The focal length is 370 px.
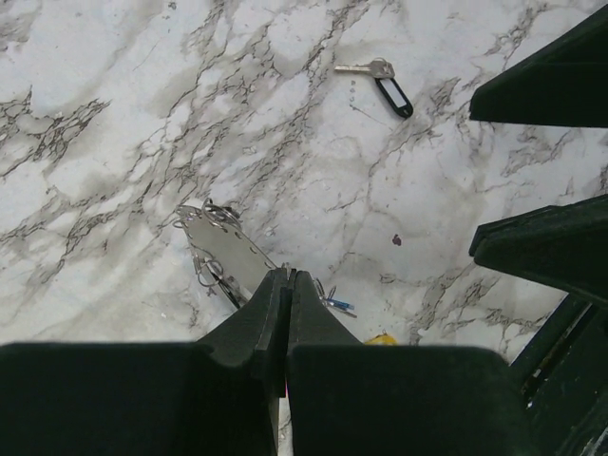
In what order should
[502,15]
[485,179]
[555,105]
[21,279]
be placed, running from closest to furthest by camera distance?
[555,105] < [21,279] < [485,179] < [502,15]

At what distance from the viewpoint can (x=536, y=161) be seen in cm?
34.5

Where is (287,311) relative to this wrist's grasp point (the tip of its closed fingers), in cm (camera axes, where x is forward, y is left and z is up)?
(-4.8, -0.1, -0.2)

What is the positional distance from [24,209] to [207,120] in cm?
15.0

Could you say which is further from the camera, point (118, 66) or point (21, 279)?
point (118, 66)

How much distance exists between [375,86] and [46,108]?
26.9cm

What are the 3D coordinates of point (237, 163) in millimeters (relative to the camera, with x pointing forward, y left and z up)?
(300, 56, 55)

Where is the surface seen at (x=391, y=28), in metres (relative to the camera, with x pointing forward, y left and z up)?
(0.346, -0.079, 0.191)

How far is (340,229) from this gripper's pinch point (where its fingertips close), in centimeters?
15.9

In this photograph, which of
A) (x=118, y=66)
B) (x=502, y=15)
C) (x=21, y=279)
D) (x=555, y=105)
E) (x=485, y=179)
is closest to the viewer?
(x=555, y=105)

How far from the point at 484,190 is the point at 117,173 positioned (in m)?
0.308

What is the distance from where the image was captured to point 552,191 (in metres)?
0.342

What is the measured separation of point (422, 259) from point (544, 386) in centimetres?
14.7

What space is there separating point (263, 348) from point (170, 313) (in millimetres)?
221

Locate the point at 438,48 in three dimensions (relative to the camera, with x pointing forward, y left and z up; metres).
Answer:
(0.350, -0.124, 0.174)

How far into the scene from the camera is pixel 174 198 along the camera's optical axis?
0.287 m

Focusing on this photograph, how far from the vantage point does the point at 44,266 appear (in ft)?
0.867

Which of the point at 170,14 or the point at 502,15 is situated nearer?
the point at 170,14

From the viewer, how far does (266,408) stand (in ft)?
0.213

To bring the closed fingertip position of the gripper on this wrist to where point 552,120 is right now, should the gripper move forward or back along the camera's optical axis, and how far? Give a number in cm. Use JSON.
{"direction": "forward", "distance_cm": 2.2}

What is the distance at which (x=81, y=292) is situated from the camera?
0.265 m

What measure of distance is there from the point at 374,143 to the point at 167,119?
6.80 inches

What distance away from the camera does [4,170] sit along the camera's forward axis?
271 mm

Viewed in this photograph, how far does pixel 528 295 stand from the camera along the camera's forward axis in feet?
1.047

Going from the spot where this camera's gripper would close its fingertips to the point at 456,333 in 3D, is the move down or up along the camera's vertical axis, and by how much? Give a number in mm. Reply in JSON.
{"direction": "down", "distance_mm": 64}

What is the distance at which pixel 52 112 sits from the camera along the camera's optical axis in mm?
284
